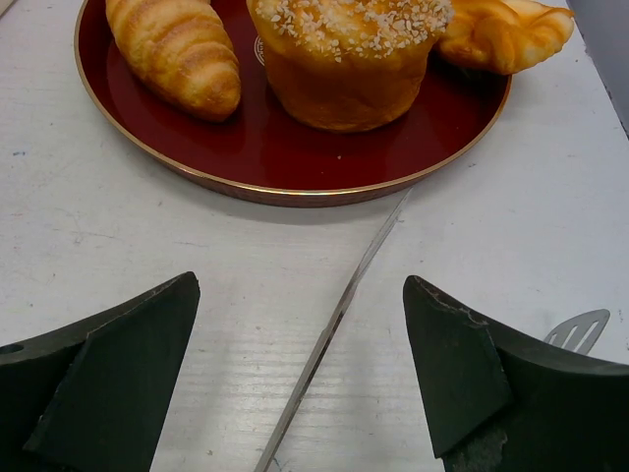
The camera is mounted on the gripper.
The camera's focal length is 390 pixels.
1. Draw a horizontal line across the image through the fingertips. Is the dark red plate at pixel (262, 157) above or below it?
Above.
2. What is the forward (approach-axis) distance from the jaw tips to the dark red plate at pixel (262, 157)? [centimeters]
11.0cm.
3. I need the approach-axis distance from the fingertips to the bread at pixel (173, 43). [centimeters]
15.2cm.
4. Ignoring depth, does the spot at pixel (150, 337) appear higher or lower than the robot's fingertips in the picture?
Lower.
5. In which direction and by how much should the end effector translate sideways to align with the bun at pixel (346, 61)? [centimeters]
2.1cm to the right.
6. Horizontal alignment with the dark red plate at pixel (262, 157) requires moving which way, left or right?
Left.
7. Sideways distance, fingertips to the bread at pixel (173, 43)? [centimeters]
7.9cm to the left.
